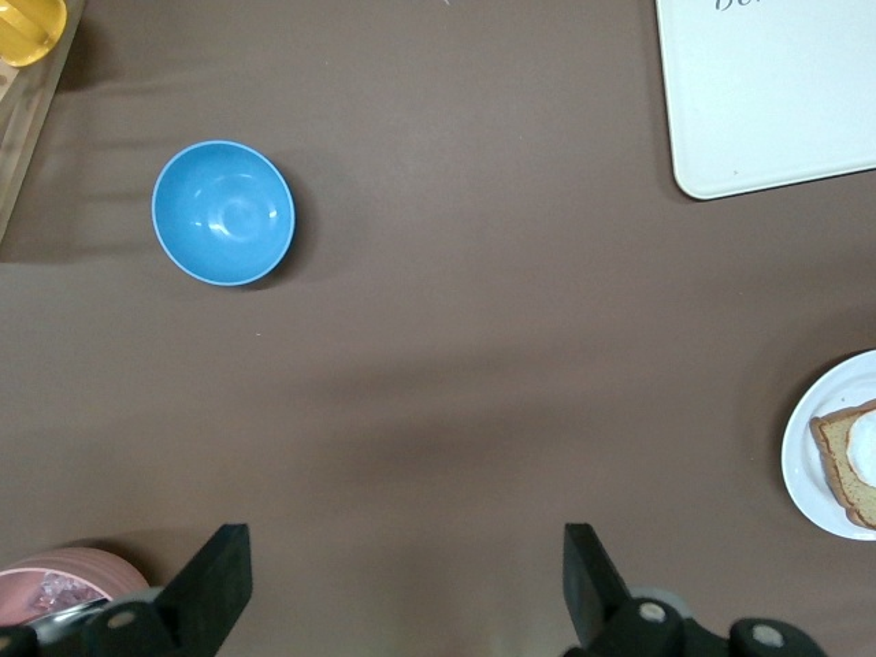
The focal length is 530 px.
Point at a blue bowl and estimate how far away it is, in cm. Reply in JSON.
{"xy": [223, 208], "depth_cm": 54.1}
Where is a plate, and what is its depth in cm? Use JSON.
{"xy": [850, 383], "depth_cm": 58.0}
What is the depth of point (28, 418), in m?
0.59
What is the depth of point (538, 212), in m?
0.56
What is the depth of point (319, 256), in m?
0.56
